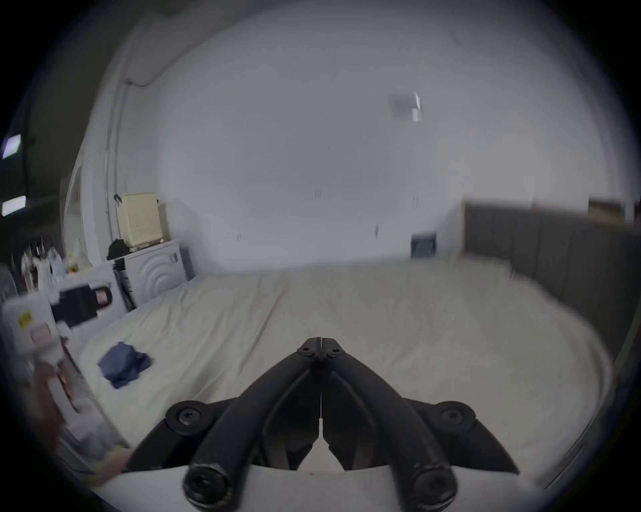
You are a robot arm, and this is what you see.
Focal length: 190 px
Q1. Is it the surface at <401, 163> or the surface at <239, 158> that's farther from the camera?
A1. The surface at <239, 158>

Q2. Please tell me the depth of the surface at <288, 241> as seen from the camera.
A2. About 50.7 inches

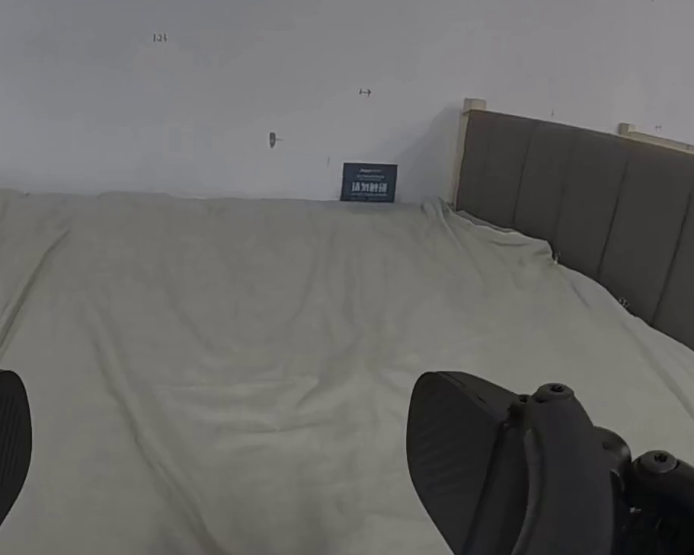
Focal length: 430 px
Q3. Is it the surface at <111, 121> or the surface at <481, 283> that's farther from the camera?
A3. The surface at <111, 121>

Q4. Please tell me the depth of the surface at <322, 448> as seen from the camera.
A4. About 17.0 inches

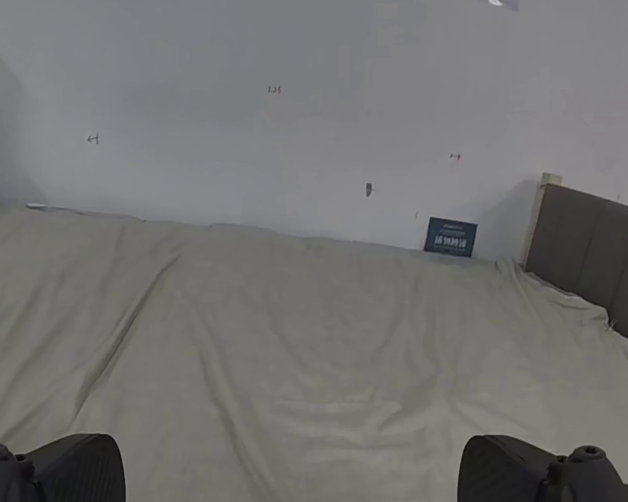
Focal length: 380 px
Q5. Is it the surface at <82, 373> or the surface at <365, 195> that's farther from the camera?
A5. The surface at <365, 195>

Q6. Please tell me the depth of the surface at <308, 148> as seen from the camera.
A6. About 47.3 inches

